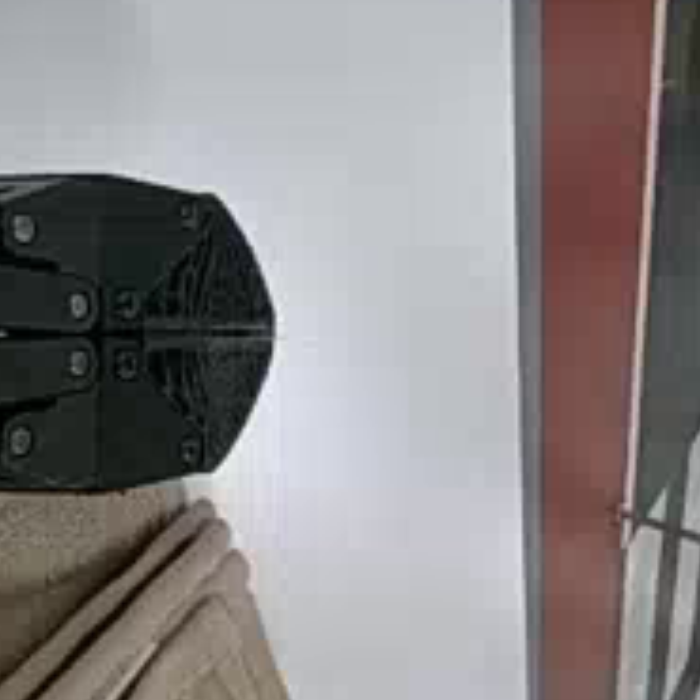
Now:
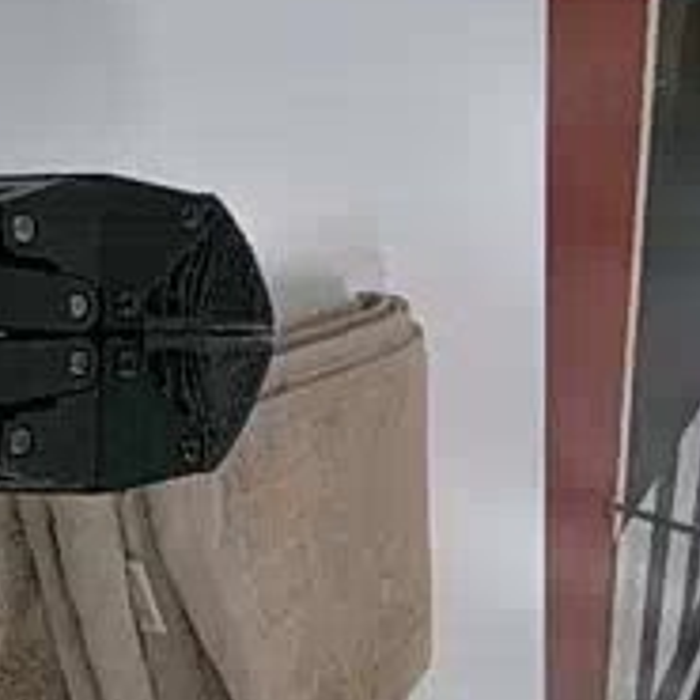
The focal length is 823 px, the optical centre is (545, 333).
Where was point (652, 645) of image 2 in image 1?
[663, 656]
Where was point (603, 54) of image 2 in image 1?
[609, 52]
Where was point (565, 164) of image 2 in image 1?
[570, 164]
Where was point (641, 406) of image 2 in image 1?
[650, 412]
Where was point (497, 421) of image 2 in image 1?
[462, 408]
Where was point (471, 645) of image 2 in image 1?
[437, 656]
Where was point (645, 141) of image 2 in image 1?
[652, 142]
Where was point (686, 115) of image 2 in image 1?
[695, 116]
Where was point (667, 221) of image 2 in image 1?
[676, 224]
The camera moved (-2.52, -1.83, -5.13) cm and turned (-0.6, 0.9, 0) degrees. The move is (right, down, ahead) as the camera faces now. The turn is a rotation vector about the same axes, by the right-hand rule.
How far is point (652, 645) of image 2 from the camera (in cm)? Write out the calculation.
Match in image 1: (663, 656)
Lens distortion: small
With the camera's turn undone = (663, 656) rotated by (0.6, -0.9, 0) degrees = (649, 645)
Parallax in x = 649 − 652 = -3 px, too small to triangulate
Estimated depth ≈ 540.8 cm
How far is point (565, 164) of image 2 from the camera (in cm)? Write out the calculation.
Match in image 1: (570, 164)
Lens distortion: small
With the camera's turn undone = (570, 164) rotated by (0.6, -0.9, 0) degrees = (557, 155)
Parallax in y = 155 − 164 = -9 px, too small to triangulate
Estimated depth ≈ 255.1 cm
